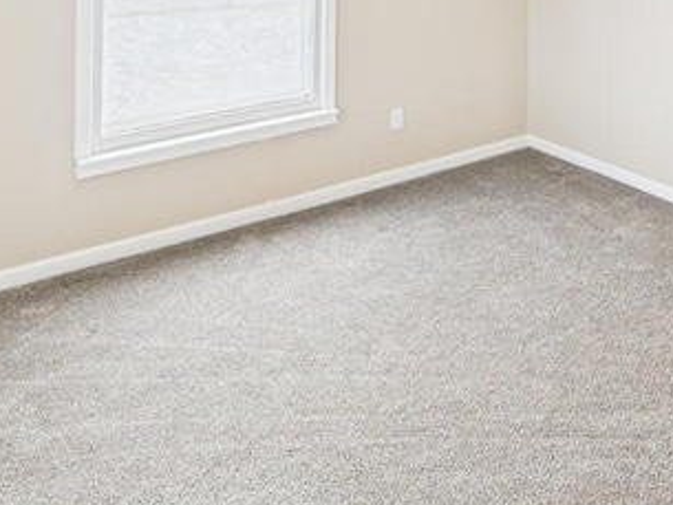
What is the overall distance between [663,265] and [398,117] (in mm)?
1838

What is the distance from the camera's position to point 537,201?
477 centimetres

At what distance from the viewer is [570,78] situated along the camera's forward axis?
17.3ft

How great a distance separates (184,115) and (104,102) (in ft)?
1.28

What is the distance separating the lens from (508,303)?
3616 mm

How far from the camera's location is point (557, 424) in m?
2.74

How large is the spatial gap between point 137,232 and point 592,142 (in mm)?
2655

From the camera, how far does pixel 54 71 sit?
393cm

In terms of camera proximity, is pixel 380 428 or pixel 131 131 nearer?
pixel 380 428

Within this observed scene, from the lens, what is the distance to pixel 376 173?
509cm

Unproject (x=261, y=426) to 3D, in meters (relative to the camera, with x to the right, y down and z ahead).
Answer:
(-0.22, 0.53, 2.87)

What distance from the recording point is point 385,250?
13.9ft

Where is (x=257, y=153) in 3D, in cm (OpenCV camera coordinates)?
(-39, -51, 463)

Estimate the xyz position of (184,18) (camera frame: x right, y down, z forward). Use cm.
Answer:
(-70, -110, 427)

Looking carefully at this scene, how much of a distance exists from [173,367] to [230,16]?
191 centimetres

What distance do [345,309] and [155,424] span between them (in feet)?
3.20

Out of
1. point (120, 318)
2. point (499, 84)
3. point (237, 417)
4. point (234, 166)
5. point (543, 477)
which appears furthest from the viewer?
point (499, 84)

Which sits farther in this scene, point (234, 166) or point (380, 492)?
point (234, 166)

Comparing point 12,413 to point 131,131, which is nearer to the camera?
point 12,413

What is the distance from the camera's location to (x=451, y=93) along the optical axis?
17.3ft

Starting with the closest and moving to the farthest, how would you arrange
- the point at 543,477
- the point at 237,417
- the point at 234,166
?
1. the point at 543,477
2. the point at 237,417
3. the point at 234,166

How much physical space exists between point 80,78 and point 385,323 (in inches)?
67.1

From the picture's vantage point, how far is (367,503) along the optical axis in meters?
2.45
